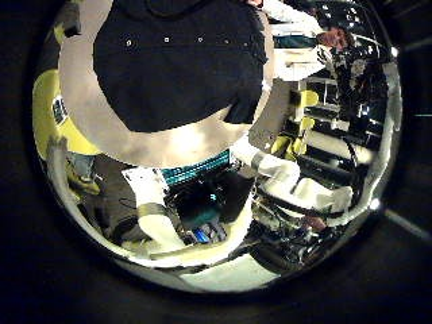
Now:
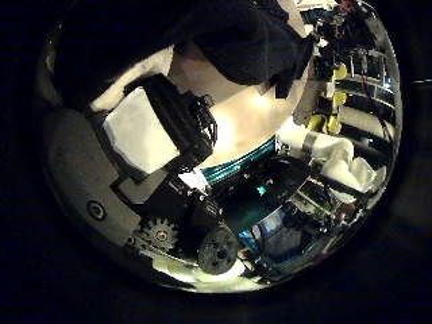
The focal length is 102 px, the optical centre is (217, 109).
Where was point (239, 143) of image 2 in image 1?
[193, 153]
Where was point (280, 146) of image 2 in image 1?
[234, 160]
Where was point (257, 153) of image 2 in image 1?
[212, 164]
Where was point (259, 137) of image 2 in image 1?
[212, 150]
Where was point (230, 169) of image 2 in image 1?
[187, 174]
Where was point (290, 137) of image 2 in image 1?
[242, 154]
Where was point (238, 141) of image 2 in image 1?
[192, 151]
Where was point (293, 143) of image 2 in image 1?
[244, 160]
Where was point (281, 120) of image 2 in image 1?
[233, 140]
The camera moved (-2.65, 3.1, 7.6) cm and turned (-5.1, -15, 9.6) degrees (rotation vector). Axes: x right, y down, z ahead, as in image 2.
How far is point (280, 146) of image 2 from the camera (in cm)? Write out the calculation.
Same point in image 1: (234, 160)
Lens distortion: too large to triangulate
Depth by eye ≈ 41.5 cm
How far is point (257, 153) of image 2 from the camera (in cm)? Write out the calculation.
Same point in image 1: (212, 164)
Lens distortion: too large to triangulate
Depth by eye ≈ 37.7 cm
